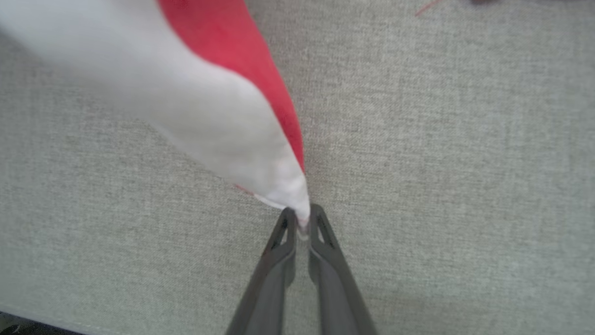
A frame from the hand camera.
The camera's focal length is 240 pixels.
The estimated depth of the surface at (117, 248) from the camera is 0.109m.
The surface at (59, 110) lies at roughly 0.114m from the camera.
In camera coordinates, the surface at (565, 25) has a depth of 0.097m.
From the lens, the surface at (33, 171) is about 0.114m away.
The surface at (46, 187) and the surface at (33, 171) are 0.011m apart.
The scene depth at the surface at (180, 258) is 0.107m.
The surface at (373, 118) has a depth from the camera of 0.104m.
